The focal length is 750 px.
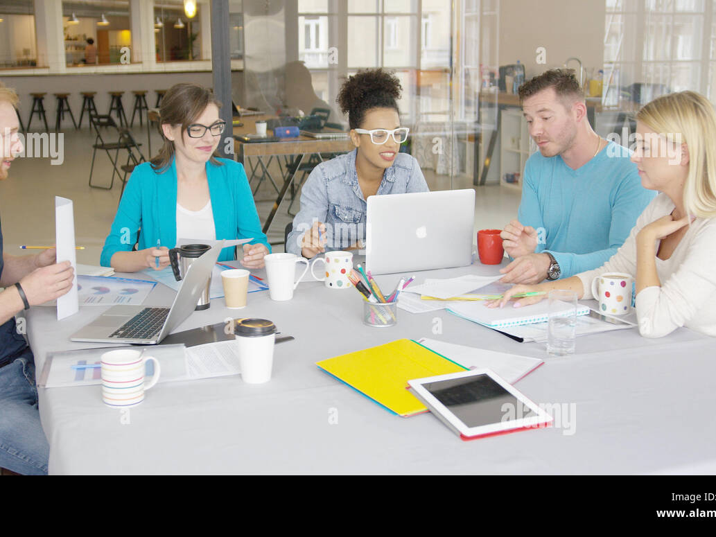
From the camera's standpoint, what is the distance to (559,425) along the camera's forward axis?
1350mm

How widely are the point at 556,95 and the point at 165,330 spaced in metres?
1.72

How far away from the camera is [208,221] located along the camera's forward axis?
9.36 ft

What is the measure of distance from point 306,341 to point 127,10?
4779mm

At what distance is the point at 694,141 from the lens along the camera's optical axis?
1927 mm

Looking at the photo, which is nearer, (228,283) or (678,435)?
(678,435)

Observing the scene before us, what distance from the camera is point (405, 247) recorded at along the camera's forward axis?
238 cm

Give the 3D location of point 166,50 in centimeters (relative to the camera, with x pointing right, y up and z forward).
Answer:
(-145, 165, 564)

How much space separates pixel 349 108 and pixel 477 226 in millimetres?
3650

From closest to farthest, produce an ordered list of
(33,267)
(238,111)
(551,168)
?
1. (33,267)
2. (551,168)
3. (238,111)

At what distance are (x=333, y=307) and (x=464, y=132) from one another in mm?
4635

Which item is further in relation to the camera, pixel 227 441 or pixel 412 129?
pixel 412 129

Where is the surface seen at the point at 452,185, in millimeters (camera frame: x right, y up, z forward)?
(806, 713, 6482)

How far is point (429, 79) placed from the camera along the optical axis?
6.01 m

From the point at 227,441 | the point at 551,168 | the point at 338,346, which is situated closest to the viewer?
the point at 227,441

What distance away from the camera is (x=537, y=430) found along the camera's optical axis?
4.37 ft

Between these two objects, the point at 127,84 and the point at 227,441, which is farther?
the point at 127,84

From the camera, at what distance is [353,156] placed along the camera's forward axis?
3005 mm

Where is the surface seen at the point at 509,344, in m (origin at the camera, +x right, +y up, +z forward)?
(0.35, -0.18, 1.76)

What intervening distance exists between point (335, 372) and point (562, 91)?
167 cm

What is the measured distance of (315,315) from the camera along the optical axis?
1.99 m

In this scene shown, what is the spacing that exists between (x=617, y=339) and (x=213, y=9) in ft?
12.9

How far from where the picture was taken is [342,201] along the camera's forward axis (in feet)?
9.77
